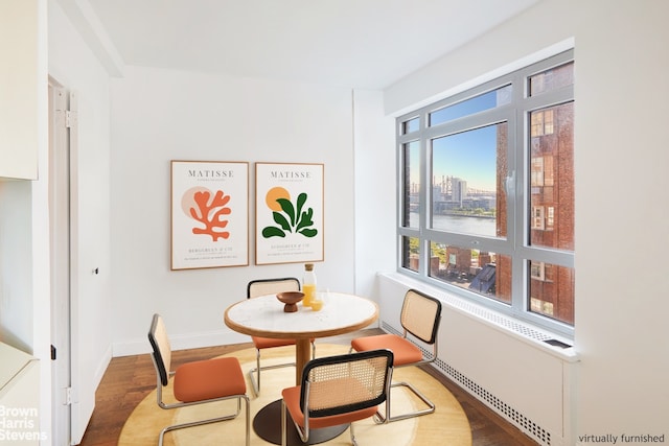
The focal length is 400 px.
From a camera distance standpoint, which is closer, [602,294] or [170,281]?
[602,294]

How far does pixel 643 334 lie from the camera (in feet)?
6.26

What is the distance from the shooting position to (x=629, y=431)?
1.95m

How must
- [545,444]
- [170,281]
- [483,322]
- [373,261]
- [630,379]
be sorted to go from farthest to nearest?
[373,261] → [170,281] → [483,322] → [545,444] → [630,379]

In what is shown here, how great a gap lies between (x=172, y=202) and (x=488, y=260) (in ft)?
9.70

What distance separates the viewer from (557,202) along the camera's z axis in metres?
2.64

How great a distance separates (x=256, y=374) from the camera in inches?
133

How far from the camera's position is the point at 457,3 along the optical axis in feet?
8.40

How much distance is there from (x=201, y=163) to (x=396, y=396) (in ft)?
9.09

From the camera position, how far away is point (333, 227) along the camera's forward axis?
175 inches

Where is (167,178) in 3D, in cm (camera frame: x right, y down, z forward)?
(-163, -44, 386)

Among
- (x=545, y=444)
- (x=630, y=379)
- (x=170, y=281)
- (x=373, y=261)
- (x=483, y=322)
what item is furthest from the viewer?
(x=373, y=261)

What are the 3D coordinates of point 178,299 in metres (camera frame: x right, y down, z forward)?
(-1.55, 0.76, 3.93)

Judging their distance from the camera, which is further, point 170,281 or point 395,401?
point 170,281

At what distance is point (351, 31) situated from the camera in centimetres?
300

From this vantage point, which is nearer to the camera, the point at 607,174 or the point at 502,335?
the point at 607,174

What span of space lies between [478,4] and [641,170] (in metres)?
1.45

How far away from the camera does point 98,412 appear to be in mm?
2764

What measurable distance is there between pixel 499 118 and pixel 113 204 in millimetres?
3475

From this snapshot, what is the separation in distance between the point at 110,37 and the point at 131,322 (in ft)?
8.25

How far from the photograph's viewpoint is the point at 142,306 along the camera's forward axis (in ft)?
12.5

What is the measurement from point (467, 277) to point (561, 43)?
1972 millimetres

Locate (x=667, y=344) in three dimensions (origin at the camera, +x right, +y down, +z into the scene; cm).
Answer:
(152, 56, 181)
